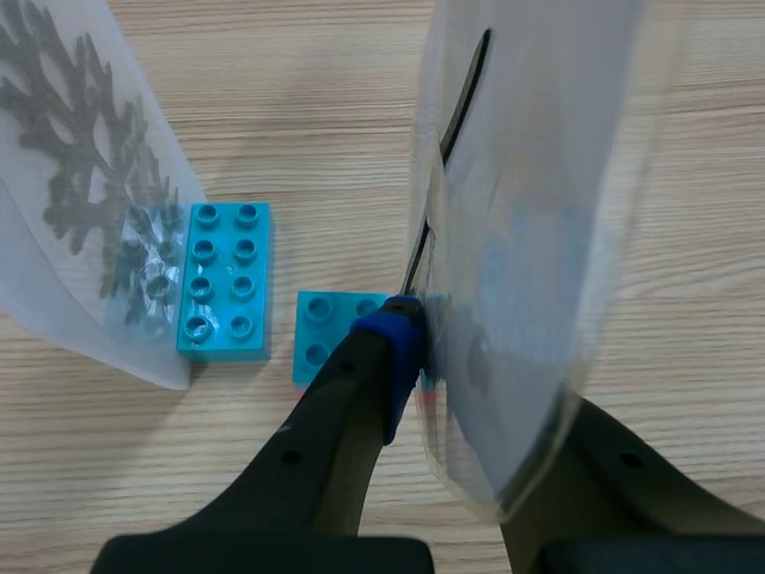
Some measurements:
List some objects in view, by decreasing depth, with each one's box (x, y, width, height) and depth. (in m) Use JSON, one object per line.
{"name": "blue toy brick", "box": [293, 291, 94, 101], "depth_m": 0.182}
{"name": "blue toy brick", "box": [177, 203, 94, 159], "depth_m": 0.175}
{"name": "translucent white plastic sheet", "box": [0, 0, 204, 389], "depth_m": 0.117}

